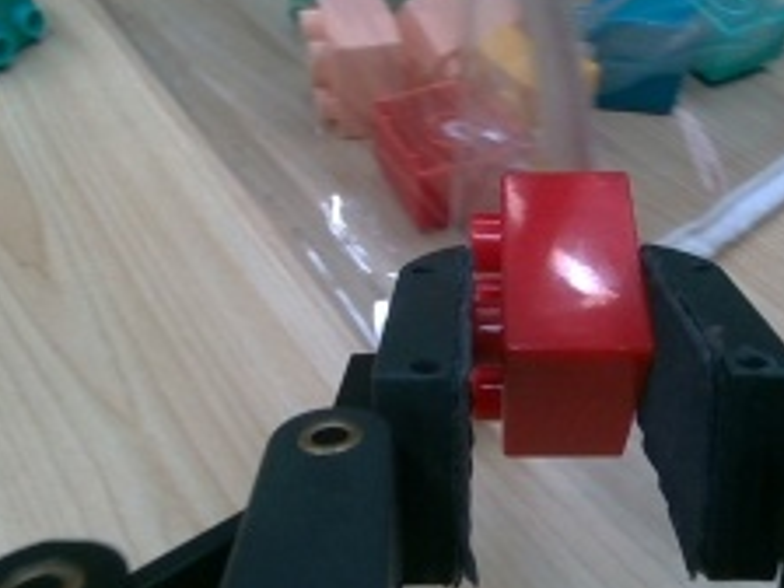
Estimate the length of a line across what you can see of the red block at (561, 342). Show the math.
Real span ≈ 4.1 cm
Opposite edges: (561, 176), (561, 453)
Span in the image = 453 − 176 = 277 px
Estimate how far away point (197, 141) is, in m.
0.22
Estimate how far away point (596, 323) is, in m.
0.09
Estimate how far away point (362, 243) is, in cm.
20.0
